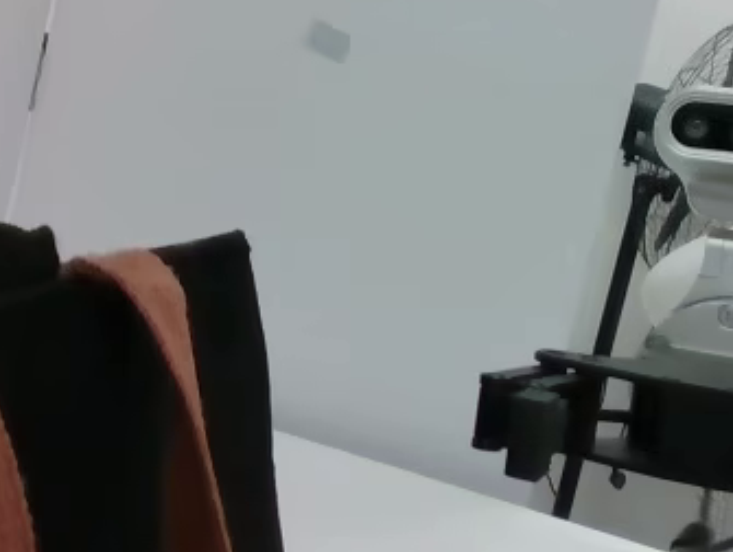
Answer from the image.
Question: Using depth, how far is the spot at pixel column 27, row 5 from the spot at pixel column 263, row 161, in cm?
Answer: 19.3

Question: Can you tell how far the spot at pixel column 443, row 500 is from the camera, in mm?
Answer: 865

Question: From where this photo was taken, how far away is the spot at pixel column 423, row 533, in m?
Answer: 0.791

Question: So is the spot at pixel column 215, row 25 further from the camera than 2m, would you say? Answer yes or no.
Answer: No.

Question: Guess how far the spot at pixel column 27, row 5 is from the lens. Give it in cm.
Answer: 90.1

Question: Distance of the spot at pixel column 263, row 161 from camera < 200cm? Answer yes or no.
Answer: Yes.

